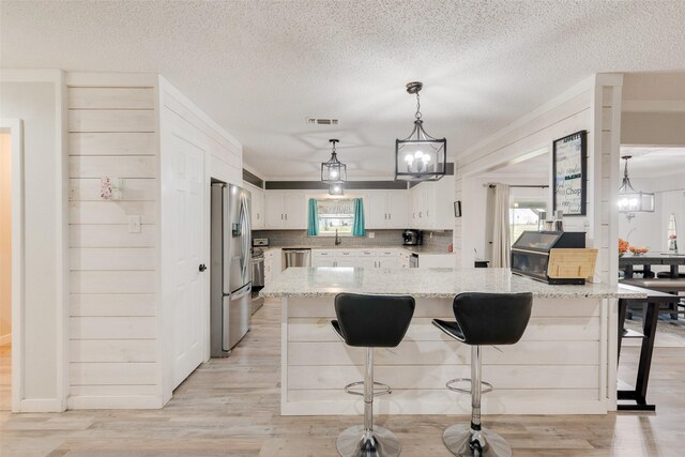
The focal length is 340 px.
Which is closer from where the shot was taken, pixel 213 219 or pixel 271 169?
pixel 213 219

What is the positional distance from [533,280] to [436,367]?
93cm

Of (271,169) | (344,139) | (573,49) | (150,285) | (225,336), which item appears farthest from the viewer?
(271,169)

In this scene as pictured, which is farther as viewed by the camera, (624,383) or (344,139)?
(344,139)

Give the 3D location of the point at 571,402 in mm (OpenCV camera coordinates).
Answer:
(1615, 1233, 2402)

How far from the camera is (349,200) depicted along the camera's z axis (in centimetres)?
735

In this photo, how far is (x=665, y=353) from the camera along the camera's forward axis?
138 inches

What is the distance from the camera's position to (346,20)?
1759 millimetres

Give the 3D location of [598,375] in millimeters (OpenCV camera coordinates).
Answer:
(1816, 1039, 2408)

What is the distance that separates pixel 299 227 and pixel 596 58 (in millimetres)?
5556

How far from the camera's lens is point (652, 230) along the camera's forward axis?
21.6 feet

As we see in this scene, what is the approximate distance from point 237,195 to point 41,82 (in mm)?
1742

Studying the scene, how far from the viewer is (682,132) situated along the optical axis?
2994mm

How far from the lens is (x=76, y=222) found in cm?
241

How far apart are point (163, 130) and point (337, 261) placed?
15.1ft

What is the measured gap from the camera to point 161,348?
96.0 inches

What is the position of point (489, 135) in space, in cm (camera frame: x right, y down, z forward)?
(172, -109, 398)

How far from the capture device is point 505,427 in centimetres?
225

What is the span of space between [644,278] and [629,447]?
377 cm

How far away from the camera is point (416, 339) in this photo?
7.82 ft

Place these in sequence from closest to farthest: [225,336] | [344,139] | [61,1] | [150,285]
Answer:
[61,1], [150,285], [225,336], [344,139]

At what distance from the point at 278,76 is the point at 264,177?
4.60 m

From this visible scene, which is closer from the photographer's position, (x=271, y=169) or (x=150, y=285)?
(x=150, y=285)
